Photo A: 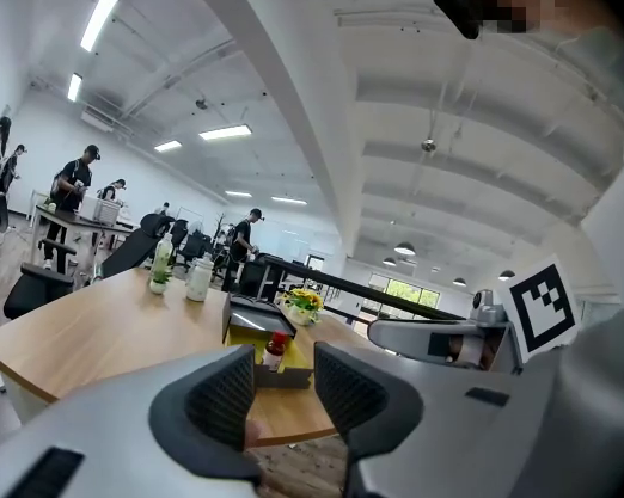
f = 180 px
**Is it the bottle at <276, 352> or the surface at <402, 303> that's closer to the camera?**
bottle at <276, 352>

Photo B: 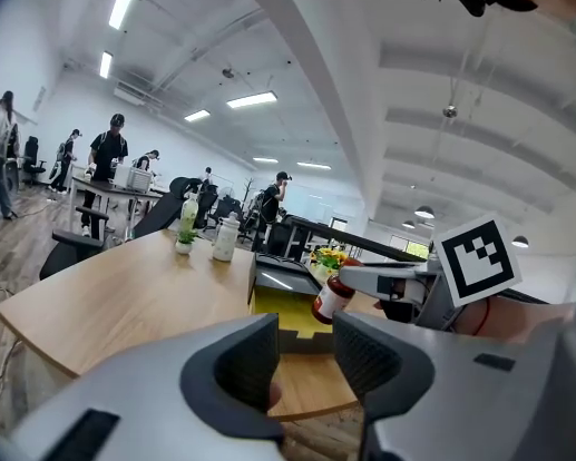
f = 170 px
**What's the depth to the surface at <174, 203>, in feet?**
2.9

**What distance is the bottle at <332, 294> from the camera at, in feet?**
0.7

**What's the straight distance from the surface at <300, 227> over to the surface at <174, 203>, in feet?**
3.3

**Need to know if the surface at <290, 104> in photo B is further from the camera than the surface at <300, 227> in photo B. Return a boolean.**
true

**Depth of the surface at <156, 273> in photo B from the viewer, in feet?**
1.3

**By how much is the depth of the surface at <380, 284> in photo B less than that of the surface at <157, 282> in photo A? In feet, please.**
1.1

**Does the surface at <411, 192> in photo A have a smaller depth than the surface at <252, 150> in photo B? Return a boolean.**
true

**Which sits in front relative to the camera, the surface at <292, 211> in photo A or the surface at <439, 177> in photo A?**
surface at <439, 177> in photo A

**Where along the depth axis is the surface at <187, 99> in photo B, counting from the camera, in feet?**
13.0

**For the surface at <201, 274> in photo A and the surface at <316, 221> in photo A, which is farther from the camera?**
surface at <316, 221> in photo A

